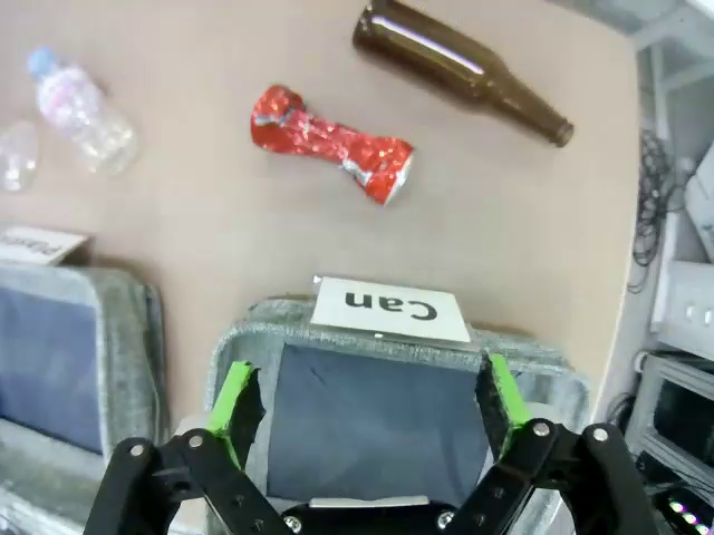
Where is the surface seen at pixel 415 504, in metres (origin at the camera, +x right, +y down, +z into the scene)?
(0.013, 0.051, 0.080)

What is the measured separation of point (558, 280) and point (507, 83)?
17.8 centimetres

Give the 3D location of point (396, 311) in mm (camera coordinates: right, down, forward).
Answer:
(28, 26, 291)

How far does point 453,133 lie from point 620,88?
0.645ft

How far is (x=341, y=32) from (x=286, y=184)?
5.61 inches

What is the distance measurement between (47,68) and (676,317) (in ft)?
4.989

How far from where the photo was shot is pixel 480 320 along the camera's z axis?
0.341m

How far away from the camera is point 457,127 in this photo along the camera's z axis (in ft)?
1.053

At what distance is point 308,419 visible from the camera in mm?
339

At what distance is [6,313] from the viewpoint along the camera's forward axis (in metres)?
0.319

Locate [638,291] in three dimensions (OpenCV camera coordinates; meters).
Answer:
(0.867, 0.052, 1.049)

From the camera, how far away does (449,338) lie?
0.881 feet

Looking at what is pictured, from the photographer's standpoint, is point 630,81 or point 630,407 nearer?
point 630,81

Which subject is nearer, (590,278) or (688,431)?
(590,278)

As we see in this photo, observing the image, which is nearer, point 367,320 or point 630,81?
point 367,320

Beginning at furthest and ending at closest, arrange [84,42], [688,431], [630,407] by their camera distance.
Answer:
[630,407]
[688,431]
[84,42]

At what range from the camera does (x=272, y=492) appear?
13.67 inches

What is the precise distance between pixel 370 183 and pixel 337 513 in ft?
0.757

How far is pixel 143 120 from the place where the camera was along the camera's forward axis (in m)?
0.311

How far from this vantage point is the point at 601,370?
1.152 ft

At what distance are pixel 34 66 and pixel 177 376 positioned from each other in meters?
0.338

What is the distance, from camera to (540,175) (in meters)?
0.328

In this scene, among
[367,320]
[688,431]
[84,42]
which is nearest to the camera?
[367,320]
